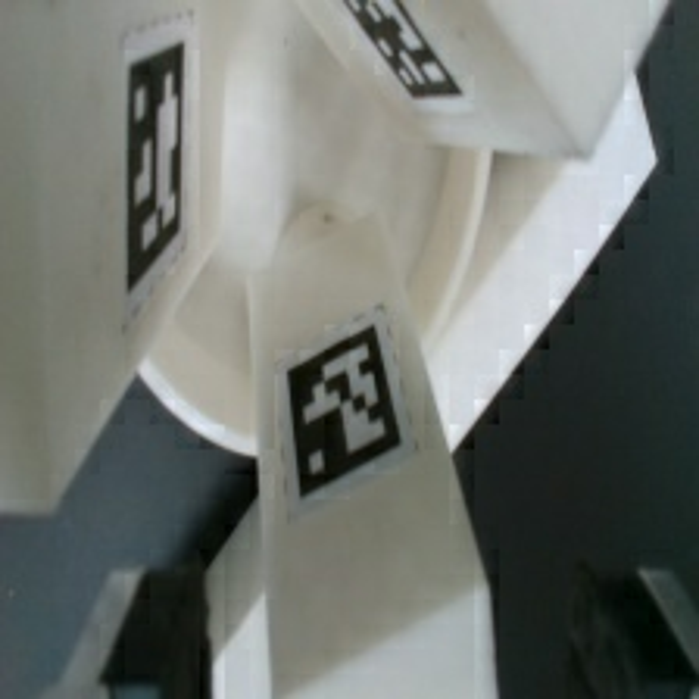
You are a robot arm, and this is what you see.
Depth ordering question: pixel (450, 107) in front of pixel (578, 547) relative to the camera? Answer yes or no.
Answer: Yes
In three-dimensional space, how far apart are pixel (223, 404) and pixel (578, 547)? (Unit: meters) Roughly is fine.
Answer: Roughly 0.16 m.
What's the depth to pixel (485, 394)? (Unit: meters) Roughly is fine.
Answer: Maybe 0.14 m.
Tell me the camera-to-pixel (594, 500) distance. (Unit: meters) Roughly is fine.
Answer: The depth is 0.21 m.
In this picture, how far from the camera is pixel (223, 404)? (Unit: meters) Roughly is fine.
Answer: About 0.13 m.
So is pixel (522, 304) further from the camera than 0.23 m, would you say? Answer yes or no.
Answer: No
